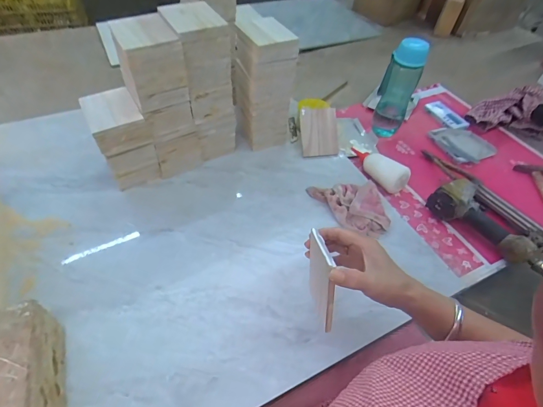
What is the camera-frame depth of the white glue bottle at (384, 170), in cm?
72.6
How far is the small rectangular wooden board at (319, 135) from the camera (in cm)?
75.5
